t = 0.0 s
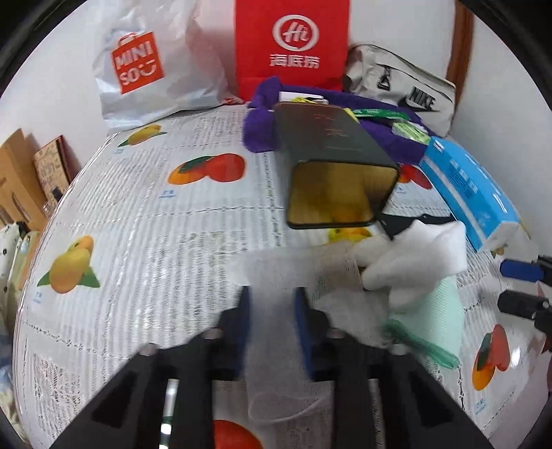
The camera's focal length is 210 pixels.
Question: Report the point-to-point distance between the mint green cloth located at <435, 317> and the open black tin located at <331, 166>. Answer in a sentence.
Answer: It comes to 4.4 inches.

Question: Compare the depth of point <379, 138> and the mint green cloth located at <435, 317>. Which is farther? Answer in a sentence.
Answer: My answer is point <379, 138>.

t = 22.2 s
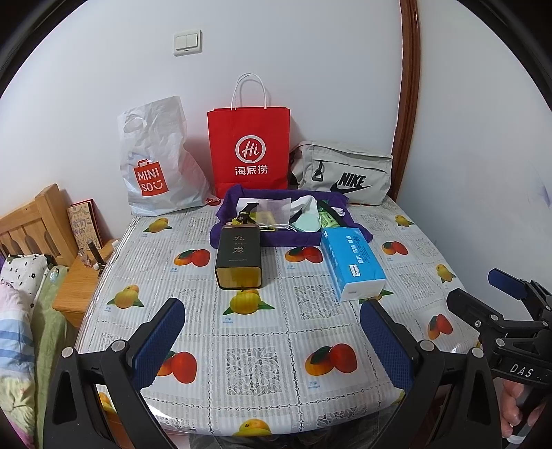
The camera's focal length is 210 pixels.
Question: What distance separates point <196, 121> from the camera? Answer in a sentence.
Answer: That's 22.4 inches.

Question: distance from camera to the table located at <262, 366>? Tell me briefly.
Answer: About 10.7 inches.

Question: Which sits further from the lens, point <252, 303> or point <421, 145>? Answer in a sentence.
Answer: It's point <421, 145>.

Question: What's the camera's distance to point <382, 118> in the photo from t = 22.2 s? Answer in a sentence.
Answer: It's about 25.7 inches away.

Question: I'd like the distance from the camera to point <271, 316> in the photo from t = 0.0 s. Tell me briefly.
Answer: Looks like 4.7 inches.

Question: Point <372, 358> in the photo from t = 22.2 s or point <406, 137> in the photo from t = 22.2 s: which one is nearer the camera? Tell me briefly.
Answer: Point <372, 358> in the photo from t = 22.2 s, it seems.

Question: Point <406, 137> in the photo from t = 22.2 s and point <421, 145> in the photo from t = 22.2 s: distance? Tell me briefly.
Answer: Somewhere around 3.1 inches.

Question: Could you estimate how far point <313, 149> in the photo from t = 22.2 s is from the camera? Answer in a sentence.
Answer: Point <313, 149> in the photo from t = 22.2 s sits about 23.2 inches away.

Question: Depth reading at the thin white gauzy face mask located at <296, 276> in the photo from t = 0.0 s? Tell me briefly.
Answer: About 5.4 inches.

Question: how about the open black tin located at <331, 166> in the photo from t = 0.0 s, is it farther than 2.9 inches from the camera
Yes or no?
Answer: Yes

